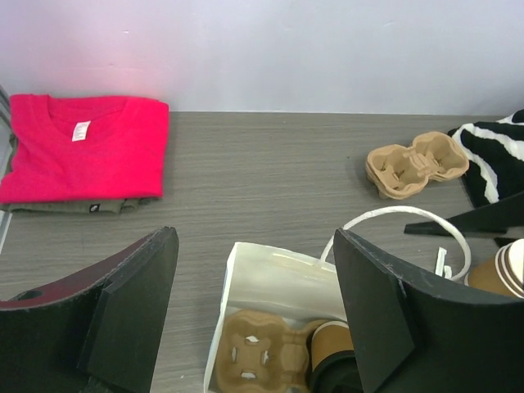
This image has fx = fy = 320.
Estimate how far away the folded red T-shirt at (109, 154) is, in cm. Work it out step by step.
Physical span ≈ 24.6 cm
Edges: (13, 153), (164, 155)
Span in the image = √((164 − 13)² + (155 − 153)²) = 151 px
Distance from the camera = focal length × physical span ÷ span in the image = 320 × 24.6 ÷ 151 = 52.1 cm
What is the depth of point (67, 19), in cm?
47.5
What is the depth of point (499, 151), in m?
0.611
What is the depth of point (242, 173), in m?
0.606
